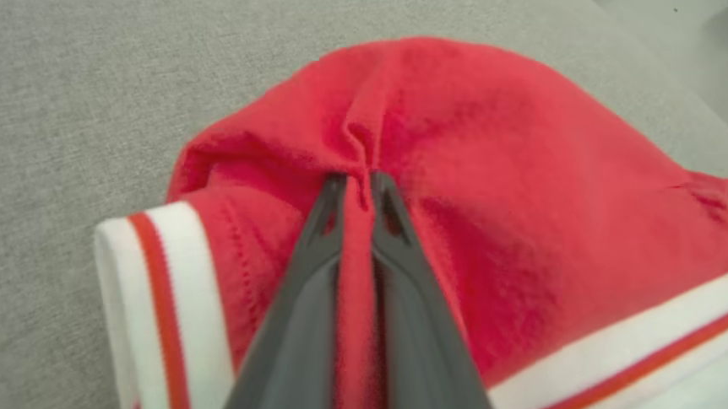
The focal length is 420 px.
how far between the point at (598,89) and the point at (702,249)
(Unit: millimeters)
around 253 mm
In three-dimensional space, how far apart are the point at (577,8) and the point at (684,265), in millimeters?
around 393 mm
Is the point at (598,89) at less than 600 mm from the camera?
yes
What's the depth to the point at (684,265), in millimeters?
around 112 mm
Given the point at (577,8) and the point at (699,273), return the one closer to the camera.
the point at (699,273)
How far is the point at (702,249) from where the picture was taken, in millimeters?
around 117 mm
